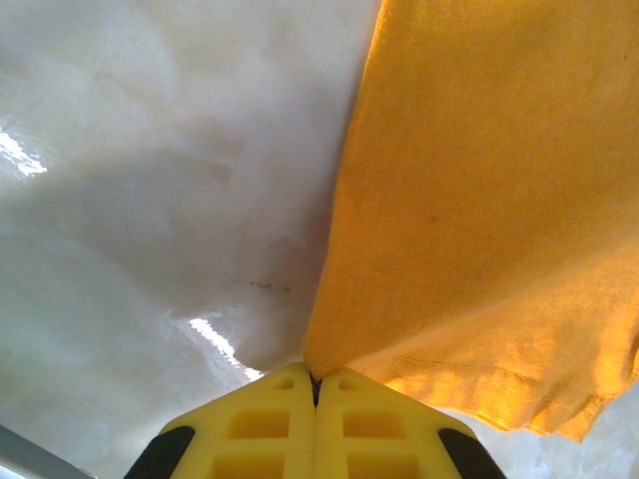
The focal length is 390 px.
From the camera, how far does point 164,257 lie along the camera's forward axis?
0.10 meters

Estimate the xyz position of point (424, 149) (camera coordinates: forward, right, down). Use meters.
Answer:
(0.105, 0.030, -0.025)

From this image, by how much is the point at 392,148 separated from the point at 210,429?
7.8 centimetres

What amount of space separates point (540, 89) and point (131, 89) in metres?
0.10

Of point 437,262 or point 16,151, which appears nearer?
point 16,151

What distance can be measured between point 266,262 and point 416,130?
0.05 metres

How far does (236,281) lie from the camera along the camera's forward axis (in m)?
0.11

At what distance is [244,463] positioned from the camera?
0.199 feet

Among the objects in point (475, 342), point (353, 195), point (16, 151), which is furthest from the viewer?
point (475, 342)

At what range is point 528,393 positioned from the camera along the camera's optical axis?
0.501 ft

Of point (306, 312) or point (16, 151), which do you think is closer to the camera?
point (16, 151)

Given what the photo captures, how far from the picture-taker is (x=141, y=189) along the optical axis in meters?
0.09

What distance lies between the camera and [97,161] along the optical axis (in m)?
0.09

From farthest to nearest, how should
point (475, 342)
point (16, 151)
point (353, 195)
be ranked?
point (475, 342) > point (353, 195) > point (16, 151)

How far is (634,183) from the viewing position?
125mm

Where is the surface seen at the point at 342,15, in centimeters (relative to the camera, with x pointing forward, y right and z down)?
(8.9, 0.7, -5.2)

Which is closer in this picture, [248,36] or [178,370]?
[248,36]

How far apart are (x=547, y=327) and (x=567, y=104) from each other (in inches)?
3.12

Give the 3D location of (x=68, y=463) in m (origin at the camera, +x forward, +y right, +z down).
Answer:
(0.112, -0.070, 0.064)

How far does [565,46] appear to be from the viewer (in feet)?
0.34

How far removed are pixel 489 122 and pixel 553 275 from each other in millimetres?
61

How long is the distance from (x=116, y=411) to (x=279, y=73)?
0.331ft

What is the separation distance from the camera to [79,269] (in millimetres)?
93
